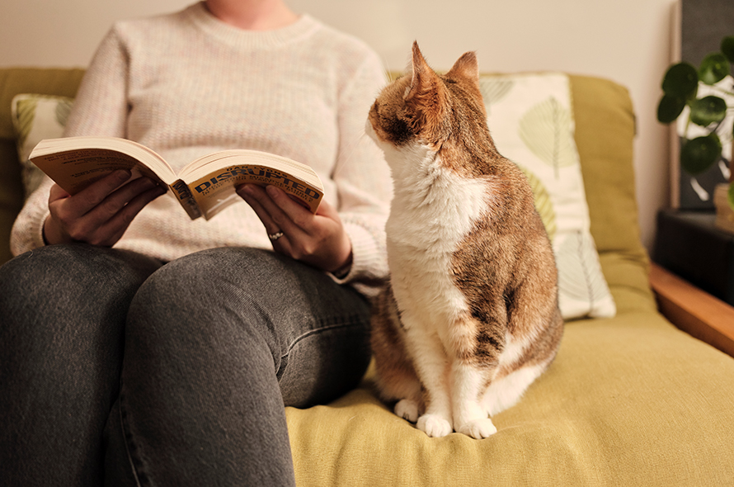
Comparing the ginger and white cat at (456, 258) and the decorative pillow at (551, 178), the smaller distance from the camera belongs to the ginger and white cat.
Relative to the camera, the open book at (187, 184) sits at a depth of 44.9 cm.
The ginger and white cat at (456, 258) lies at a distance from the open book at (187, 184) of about 22.3 cm.
